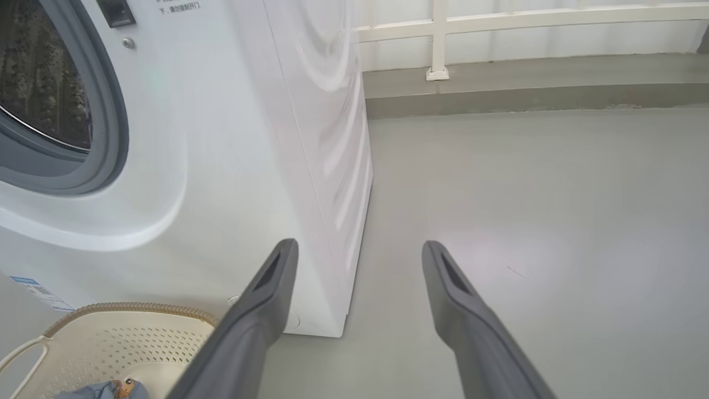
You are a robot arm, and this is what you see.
Prompt: For this image, determine the depth of the spot at [380, 371]. Answer in inches.
Response: 17.1 inches

Prompt: I need to know: is the spot at [365, 77] over 20 inches from the camera? Write 1 for yes and 0 for no.
Response: 1

Prompt: Looking at this photo, is the spot at [588, 257] or the spot at [265, 230] farther from where the picture was taken?
Response: the spot at [588, 257]

